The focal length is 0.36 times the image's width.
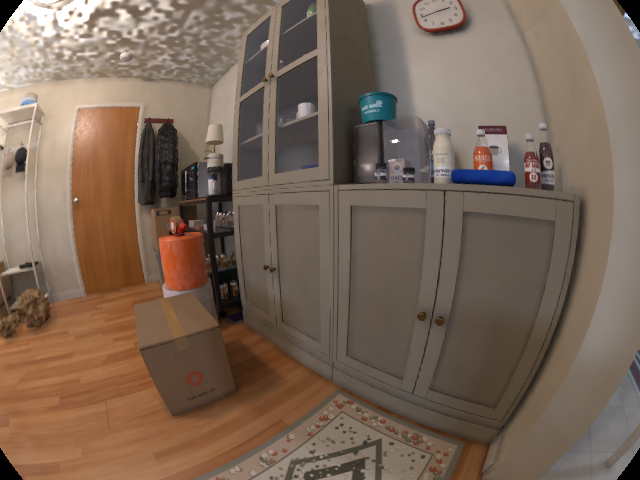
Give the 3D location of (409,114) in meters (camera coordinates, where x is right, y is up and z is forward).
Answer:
(0.415, 0.582, 0.902)

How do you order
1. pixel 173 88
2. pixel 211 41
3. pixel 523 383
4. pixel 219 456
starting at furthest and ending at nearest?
pixel 173 88, pixel 211 41, pixel 219 456, pixel 523 383

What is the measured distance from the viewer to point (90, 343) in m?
0.894

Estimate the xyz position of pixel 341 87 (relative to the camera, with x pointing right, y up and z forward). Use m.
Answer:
(0.086, 0.611, 0.780)

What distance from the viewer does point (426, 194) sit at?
0.589m

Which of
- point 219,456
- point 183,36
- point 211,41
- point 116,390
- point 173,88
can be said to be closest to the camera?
point 219,456

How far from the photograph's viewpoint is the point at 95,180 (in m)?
1.537

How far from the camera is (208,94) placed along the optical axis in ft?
7.639

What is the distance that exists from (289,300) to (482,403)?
0.956m

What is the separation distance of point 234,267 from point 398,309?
1.447 meters

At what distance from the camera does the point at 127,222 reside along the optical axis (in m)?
1.894

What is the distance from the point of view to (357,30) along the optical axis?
0.819m

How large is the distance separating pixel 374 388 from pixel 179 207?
2199 mm

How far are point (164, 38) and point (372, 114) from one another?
83.80 inches

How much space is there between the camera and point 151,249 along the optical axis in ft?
7.018

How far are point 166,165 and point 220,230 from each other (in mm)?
1118

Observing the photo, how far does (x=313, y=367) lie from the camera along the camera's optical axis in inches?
40.91

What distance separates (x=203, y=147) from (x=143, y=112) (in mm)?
919

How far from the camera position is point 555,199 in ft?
1.194

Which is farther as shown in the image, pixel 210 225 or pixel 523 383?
pixel 210 225

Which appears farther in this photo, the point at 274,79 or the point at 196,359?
the point at 274,79

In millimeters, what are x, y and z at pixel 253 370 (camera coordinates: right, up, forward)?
(-343, -674, 1023)

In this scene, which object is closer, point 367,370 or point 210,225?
point 367,370
